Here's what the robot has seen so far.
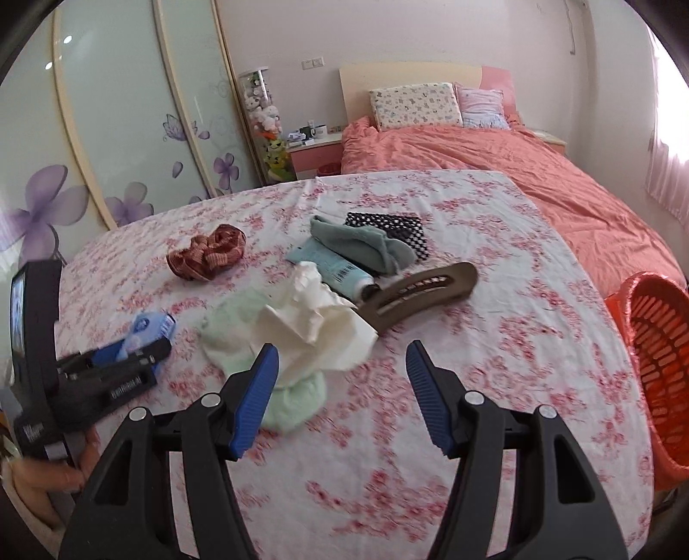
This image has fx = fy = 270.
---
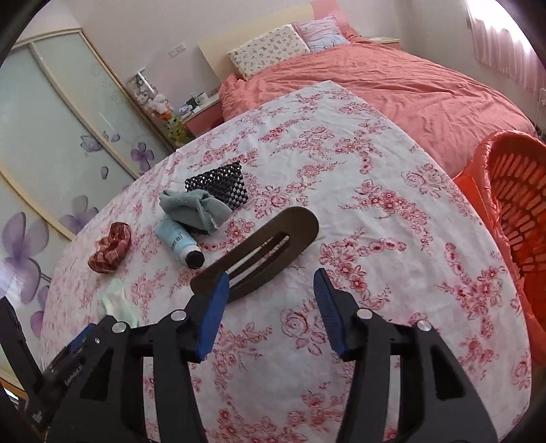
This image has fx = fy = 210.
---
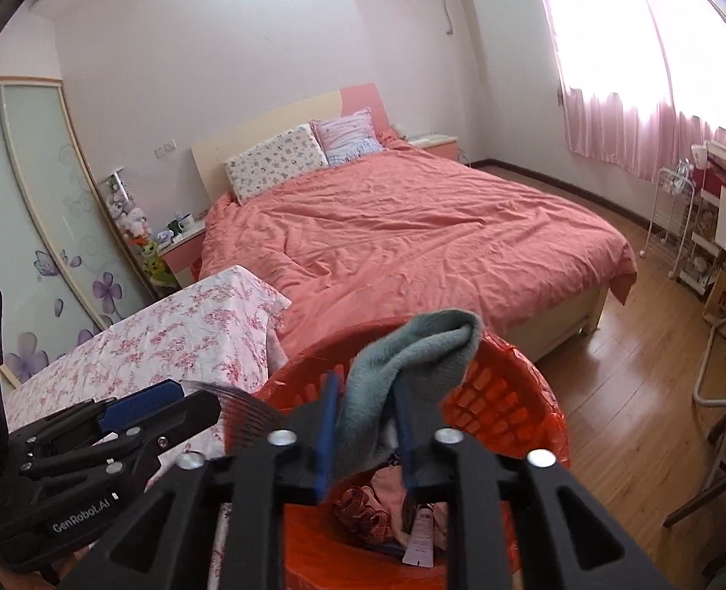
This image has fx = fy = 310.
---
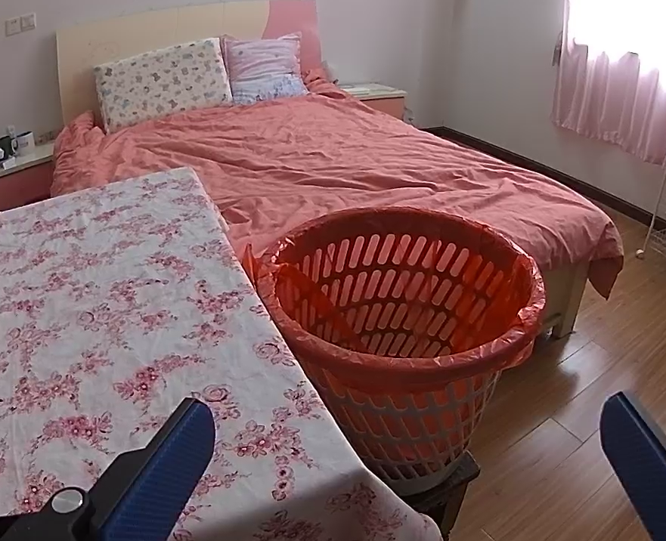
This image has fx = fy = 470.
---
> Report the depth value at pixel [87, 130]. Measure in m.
1.896
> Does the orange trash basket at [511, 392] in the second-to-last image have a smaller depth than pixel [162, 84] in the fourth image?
yes
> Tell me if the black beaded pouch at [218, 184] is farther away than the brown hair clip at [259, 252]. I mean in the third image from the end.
yes
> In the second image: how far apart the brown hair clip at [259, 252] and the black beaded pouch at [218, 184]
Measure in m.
0.108
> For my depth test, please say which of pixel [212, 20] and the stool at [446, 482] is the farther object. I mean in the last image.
pixel [212, 20]
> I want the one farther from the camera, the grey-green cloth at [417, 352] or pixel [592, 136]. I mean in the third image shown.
pixel [592, 136]
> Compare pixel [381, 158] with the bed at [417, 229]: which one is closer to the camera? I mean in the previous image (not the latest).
bed at [417, 229]
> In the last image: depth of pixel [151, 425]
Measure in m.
0.279
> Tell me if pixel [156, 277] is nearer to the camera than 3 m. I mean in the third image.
yes
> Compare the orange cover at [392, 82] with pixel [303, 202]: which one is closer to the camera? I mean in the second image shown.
pixel [303, 202]
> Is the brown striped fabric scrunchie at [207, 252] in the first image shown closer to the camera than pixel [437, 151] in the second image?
yes
